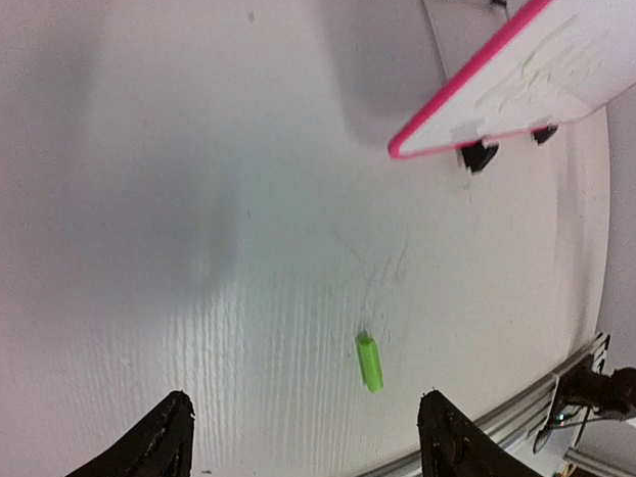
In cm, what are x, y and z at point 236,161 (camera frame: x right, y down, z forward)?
(-4.4, -4.2, 18.2)

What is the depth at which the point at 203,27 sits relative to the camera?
165mm

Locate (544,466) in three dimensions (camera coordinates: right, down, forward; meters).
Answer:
(0.464, 0.465, 0.501)

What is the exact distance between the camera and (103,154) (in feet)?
0.48

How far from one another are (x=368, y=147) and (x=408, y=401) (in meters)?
0.21

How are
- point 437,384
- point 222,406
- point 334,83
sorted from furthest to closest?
point 437,384, point 334,83, point 222,406

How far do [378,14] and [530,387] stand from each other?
49.0cm

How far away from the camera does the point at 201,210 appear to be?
6.90 inches

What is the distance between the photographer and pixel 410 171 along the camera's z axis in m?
0.24

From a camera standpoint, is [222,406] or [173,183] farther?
[222,406]

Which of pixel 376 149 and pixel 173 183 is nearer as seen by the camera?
pixel 173 183

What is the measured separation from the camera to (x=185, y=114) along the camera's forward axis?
166 millimetres

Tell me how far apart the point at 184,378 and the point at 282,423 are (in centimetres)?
7.5

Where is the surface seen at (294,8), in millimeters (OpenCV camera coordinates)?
(-14, -148, 191)

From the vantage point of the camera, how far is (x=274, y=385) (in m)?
0.20

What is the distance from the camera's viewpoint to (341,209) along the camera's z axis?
0.713ft

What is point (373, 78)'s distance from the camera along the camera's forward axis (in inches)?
8.82

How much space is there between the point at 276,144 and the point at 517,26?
139 millimetres

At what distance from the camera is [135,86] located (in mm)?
151

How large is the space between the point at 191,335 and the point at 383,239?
13.9 cm

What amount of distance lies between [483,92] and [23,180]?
23.4 cm

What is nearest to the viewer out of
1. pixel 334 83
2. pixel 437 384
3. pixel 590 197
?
pixel 334 83

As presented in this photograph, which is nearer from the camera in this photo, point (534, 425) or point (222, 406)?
point (222, 406)
